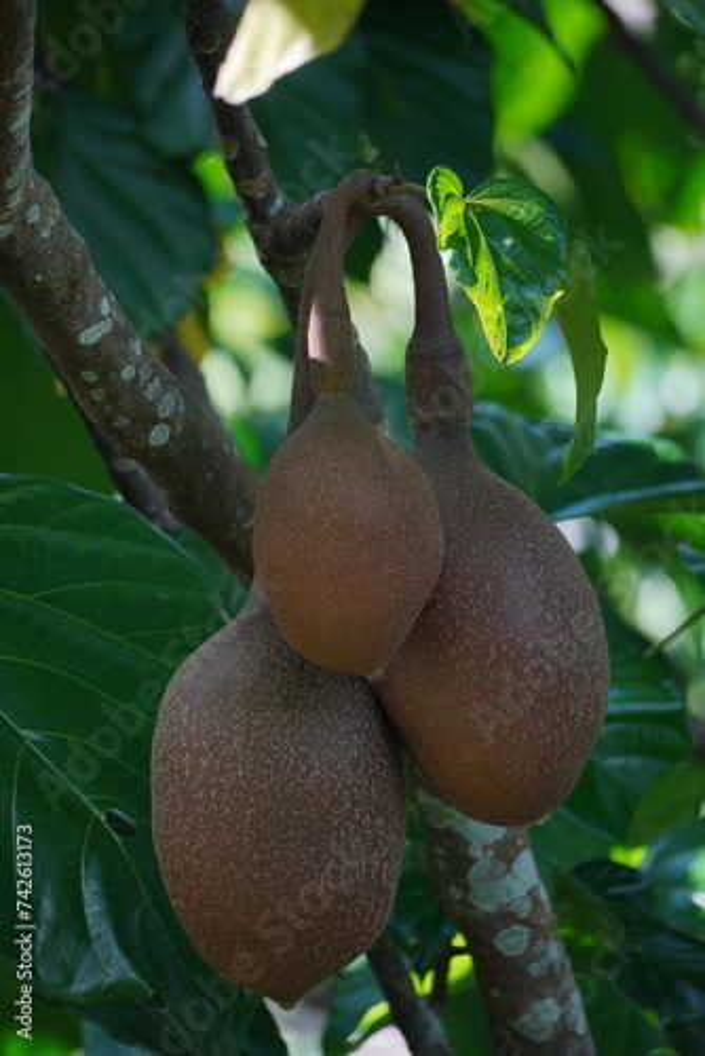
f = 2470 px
Query: Find the depth of the fruit stalk at (x=431, y=330).
a. 177.8 centimetres b. 119.9 centimetres
Result: b. 119.9 centimetres
Query: Depth estimate for the cluster of brown fruit at (x=368, y=655), please.
a. 107.5 centimetres b. 69.7 centimetres c. 165.9 centimetres d. 255.8 centimetres
Result: a. 107.5 centimetres
Query: Using depth, how far is the cluster of brown fruit at (x=368, y=655) from the drooping leaf at (x=581, y=351)?
a. 19.4 centimetres b. 38.3 centimetres
Result: a. 19.4 centimetres
